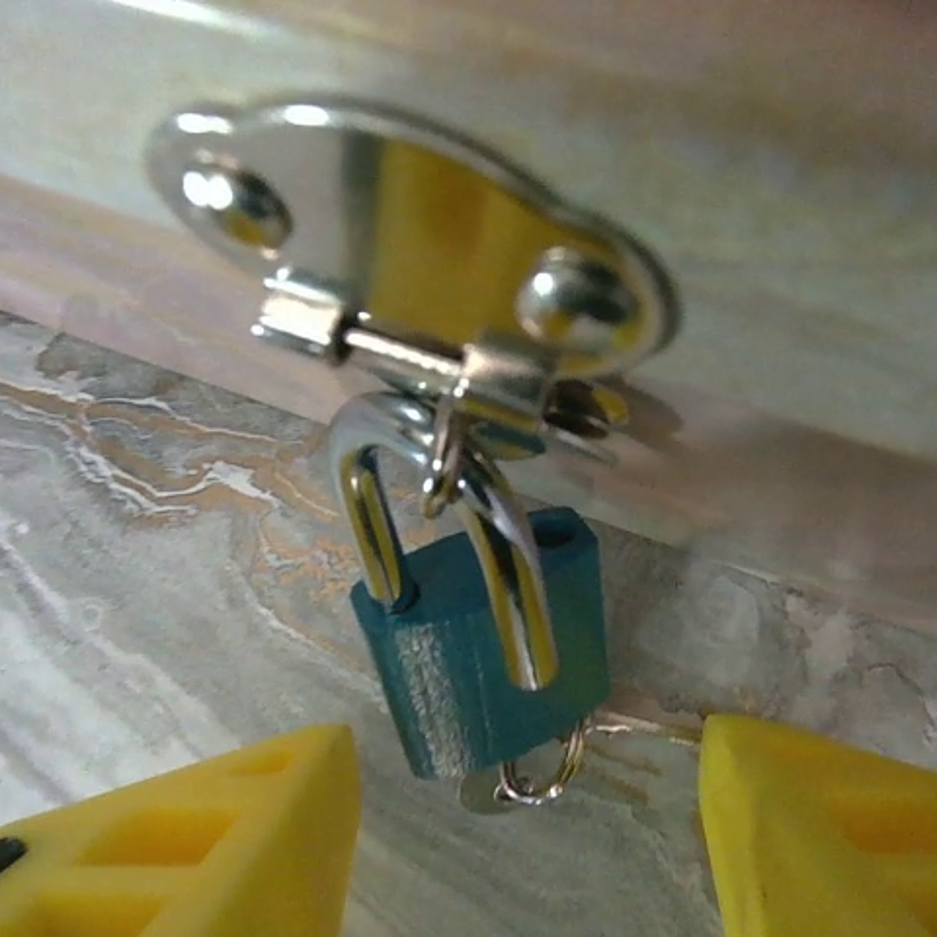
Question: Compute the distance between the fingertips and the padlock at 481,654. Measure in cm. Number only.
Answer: 1.8

